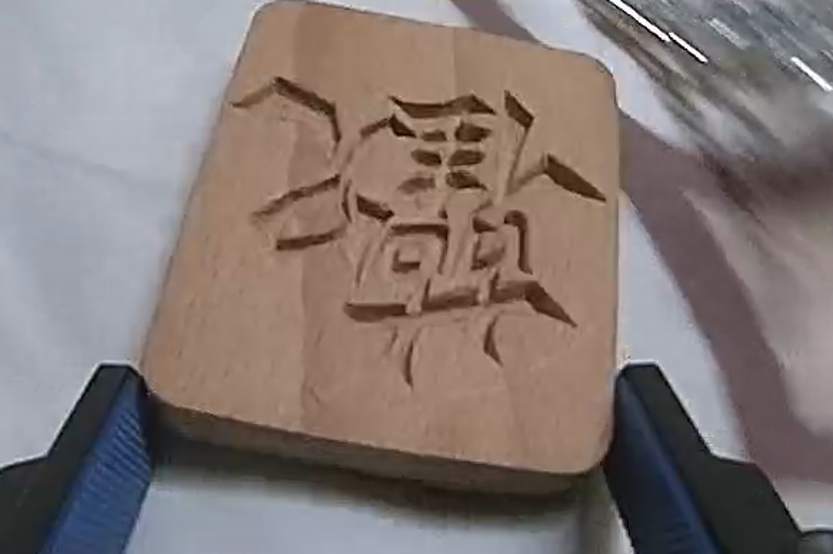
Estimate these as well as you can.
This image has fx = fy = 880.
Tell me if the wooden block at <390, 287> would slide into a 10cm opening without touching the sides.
Yes
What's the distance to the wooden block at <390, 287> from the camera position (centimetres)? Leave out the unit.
11.7
